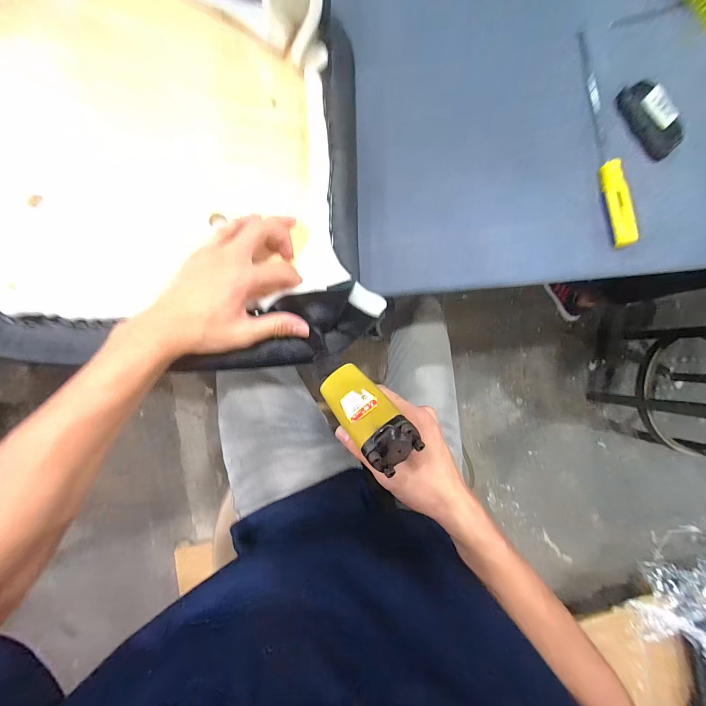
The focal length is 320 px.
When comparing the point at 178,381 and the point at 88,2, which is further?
the point at 178,381

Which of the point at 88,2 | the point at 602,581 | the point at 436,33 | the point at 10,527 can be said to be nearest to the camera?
the point at 10,527

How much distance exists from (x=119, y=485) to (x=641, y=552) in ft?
6.507

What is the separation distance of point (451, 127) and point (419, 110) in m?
0.053

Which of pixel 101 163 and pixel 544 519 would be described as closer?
pixel 101 163

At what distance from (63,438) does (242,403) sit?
0.252m

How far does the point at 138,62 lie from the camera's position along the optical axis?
1.078 feet

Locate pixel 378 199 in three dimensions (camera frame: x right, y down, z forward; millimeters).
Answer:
(33, -194, 404)

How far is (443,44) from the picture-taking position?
0.430 metres

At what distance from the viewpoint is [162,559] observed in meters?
1.051

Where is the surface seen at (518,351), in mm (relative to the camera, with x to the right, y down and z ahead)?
(664, -8, 1278)

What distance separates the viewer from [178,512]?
3.552 ft

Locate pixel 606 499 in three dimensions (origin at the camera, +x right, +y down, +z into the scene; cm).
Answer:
(104.5, 60.2, 131.3)

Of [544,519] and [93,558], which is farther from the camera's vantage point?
[544,519]

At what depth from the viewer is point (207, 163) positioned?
0.360 meters

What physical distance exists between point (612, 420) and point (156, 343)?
1.615m

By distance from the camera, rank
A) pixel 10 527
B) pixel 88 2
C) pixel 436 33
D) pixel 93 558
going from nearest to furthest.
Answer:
pixel 10 527 → pixel 88 2 → pixel 436 33 → pixel 93 558

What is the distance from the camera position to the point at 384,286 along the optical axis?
0.410 metres

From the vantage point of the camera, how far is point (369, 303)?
332 millimetres

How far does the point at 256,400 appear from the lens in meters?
0.495

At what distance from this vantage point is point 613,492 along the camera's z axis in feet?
4.309

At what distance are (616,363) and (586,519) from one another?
0.651m

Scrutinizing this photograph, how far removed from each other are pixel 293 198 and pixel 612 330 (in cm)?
148.4
